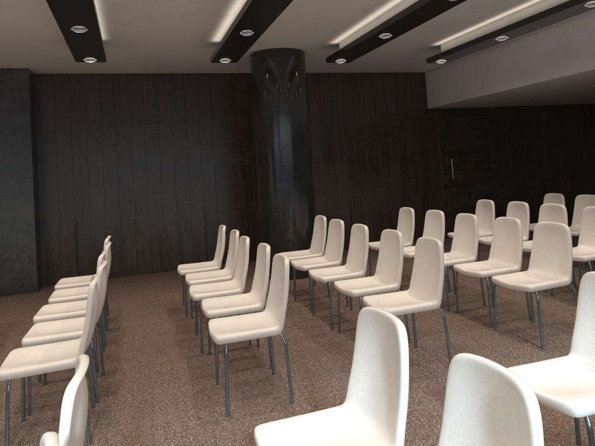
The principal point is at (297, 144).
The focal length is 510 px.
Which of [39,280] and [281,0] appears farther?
[39,280]

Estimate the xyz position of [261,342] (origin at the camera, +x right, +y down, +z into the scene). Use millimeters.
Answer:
(-317, 1728, 4442)

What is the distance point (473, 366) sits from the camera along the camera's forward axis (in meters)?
1.53

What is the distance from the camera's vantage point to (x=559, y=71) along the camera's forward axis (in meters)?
6.68

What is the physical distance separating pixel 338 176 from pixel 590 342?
6581 millimetres

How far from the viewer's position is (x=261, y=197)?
23.2 ft

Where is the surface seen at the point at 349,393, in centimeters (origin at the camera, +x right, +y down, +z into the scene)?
(22, 106, 217)

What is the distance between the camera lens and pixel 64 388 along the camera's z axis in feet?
12.2

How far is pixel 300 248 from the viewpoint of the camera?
22.6 feet

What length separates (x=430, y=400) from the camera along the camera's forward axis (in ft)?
10.4

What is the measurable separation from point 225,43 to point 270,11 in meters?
1.18

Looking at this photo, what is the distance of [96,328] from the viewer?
204 inches

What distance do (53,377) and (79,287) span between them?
110 centimetres

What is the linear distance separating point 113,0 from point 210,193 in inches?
164

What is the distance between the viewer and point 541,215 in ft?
19.7

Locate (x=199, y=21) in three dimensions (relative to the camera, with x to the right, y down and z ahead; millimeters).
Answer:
(-1067, -1337, 5547)

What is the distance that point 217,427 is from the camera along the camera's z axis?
3.01 metres

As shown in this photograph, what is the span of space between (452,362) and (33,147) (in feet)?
23.6

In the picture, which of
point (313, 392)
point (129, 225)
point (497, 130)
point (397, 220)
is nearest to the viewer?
point (313, 392)

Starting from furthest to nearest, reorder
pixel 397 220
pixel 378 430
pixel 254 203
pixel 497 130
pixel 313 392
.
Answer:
pixel 497 130
pixel 397 220
pixel 254 203
pixel 313 392
pixel 378 430

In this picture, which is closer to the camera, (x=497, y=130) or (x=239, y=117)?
(x=239, y=117)

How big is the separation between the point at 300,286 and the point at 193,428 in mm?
3486

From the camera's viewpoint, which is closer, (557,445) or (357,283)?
(557,445)
